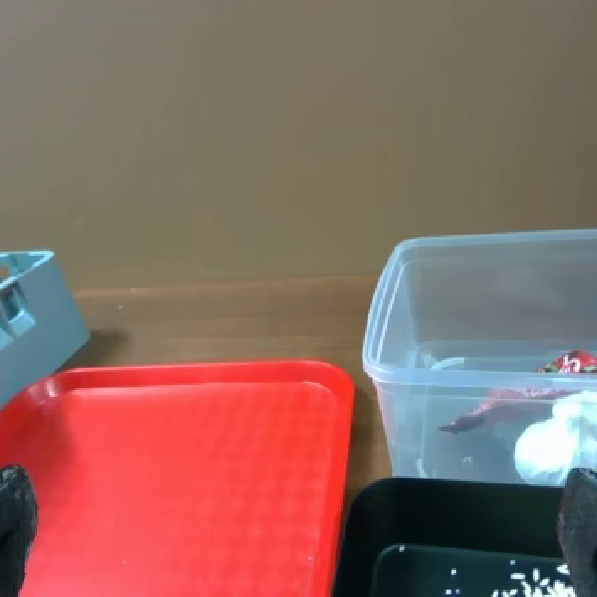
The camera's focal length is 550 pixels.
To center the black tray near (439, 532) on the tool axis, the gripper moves 8 centimetres right and 17 centimetres down.
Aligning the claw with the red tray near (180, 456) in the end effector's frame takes 9 centimetres left and 20 centimetres down.
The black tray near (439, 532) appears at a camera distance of 29 centimetres.
